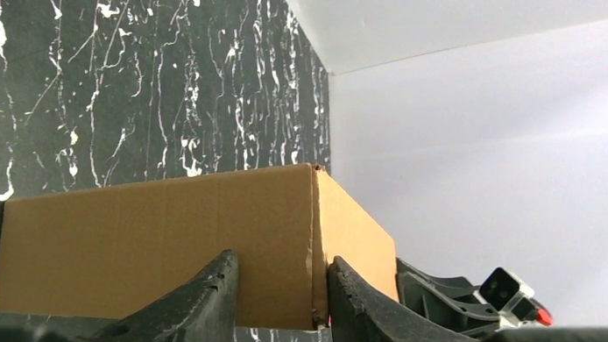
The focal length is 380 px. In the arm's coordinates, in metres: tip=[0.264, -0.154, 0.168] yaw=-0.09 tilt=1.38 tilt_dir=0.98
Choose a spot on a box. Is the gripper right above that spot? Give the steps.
Box: at (106, 245)
Where the gripper would land: (9, 262)
Gap right in the picture ≈ -0.009 m, after correcting for the viewing angle (in raw pixels, the point is right of the landing spot)
Gap up in the picture ≈ 0.007 m
Picture right, in the arm's axes = (cos(yaw), sin(yaw)) = (cos(-0.09), sin(-0.09)) = (0.996, -0.090)
Picture up, in the arm's axes = (-sin(yaw), cos(yaw)) = (0.090, 0.996)
Move = gap right × picture right + gap up × picture up = -0.009 × (0.996, -0.090) + 0.007 × (0.090, 0.996) = (-0.008, 0.008) m
Goal = tip + move = (0.264, -0.154) + (-0.008, 0.008) = (0.256, -0.146) m
Length of the move = √((-0.008)² + 0.008²) = 0.011 m
Lined up (within 0.02 m)? 0.011 < 0.02, so yes
